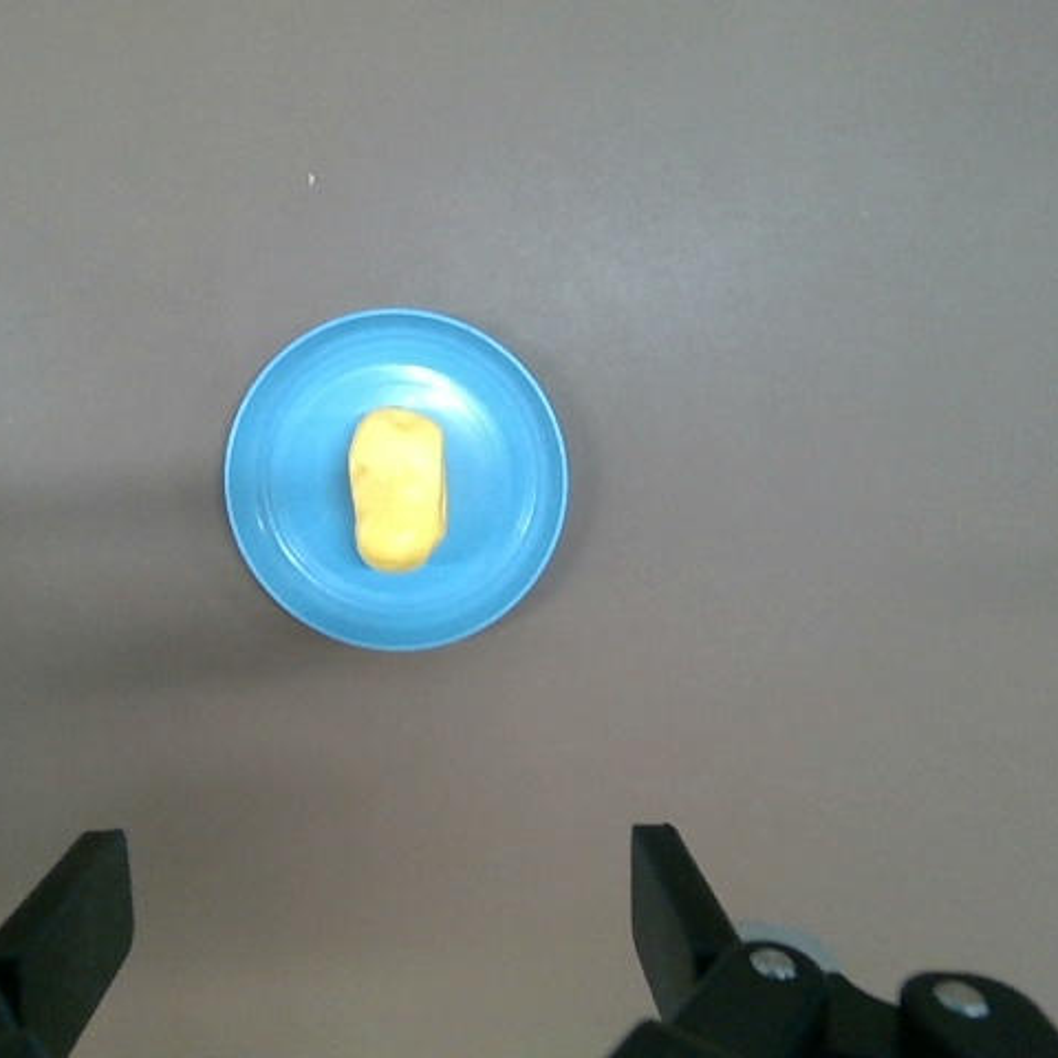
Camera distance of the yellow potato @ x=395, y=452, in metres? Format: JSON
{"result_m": 0.461}
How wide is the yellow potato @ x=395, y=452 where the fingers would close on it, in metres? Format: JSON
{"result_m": 0.050}
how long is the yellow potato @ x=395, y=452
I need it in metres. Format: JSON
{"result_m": 0.090}
